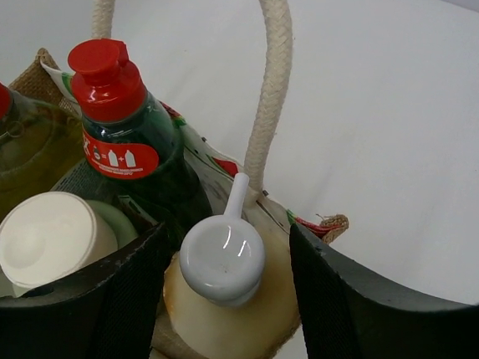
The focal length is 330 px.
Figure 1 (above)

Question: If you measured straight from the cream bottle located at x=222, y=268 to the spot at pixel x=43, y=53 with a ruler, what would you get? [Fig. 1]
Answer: Around 18.6cm.

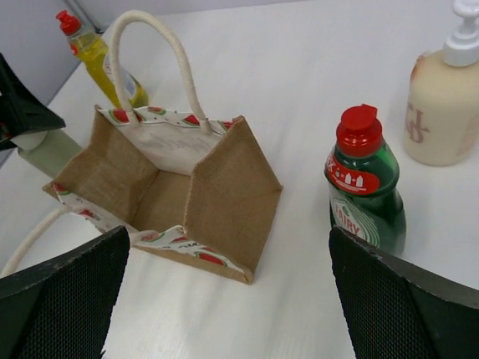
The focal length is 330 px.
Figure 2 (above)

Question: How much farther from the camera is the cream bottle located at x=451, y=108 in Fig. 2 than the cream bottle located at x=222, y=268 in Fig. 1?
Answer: 19.7cm.

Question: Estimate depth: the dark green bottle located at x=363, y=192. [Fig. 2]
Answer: Around 24.0cm.

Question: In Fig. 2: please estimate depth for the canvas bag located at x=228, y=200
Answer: Around 33.9cm.

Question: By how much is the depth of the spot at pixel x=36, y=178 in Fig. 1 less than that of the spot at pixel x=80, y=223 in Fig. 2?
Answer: 35.3cm.

